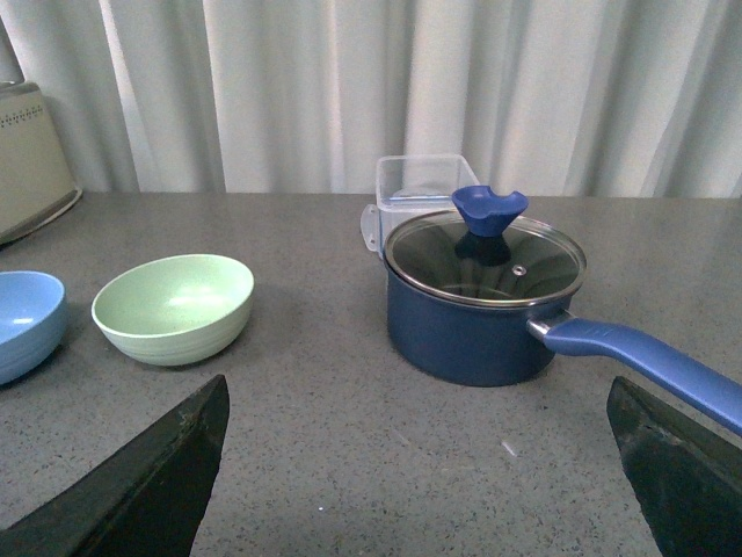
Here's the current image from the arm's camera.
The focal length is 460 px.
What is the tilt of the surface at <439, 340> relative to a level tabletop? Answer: 86 deg
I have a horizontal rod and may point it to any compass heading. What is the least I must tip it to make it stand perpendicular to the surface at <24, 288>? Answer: 32 deg
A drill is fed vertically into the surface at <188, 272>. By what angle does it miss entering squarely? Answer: 69 deg
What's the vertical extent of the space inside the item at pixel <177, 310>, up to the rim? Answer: 52 millimeters
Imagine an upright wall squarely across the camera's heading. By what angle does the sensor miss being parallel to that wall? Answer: 30 deg
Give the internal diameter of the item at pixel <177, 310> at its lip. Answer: 129 millimeters
